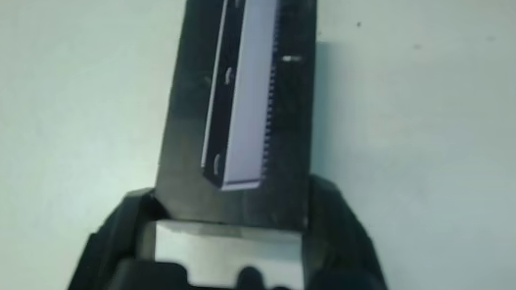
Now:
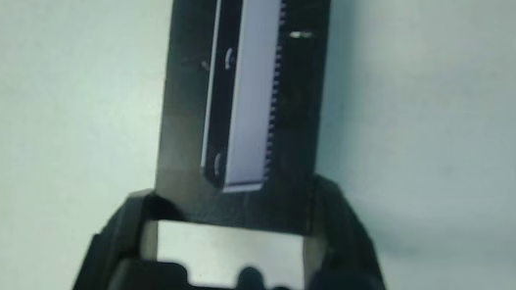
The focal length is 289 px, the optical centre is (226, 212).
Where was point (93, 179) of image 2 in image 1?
[63, 203]
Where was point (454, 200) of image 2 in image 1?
[423, 214]
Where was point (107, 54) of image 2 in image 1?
[94, 87]
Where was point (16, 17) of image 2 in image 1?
[4, 52]
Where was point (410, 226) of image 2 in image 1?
[387, 240]
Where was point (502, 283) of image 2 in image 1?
out of view
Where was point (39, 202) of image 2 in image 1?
out of view
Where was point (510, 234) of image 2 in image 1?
[478, 243]
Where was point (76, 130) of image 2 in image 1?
[51, 155]
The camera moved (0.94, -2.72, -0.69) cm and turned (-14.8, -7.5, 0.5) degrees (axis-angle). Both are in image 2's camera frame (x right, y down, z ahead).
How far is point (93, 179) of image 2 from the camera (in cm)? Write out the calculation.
Match in image 1: (63, 203)
Lens distortion: small
With the camera's turn undone = (63, 203) rotated by (14.8, 7.5, -0.5) degrees = (104, 130)
Parallax in y = 130 - 179 = -49 px
Pixels from centre = 130 - 212 = -82 px
Depth = (focal length × move down - pixels from centre × move ahead) / parallax = (289 × (-2.72) - (-82) × (-0.69)) / (-49) = (-786.08 - 56.58) / (-49) = -842.66 / (-49) = 17.2 cm
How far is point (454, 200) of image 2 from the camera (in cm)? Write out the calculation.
Match in image 1: (423, 214)
Lens distortion: small
With the camera's turn undone = (423, 214) rotated by (14.8, 7.5, -0.5) degrees = (493, 131)
Parallax in y = 131 - 200 = -69 px
Pixels from centre = 131 - 212 = -81 px
Depth = (focal length × move down - pixels from centre × move ahead) / parallax = (289 × (-2.72) - (-81) × (-0.69)) / (-69) = (-786.08 - 55.89) / (-69) = -841.97 / (-69) = 12.2 cm
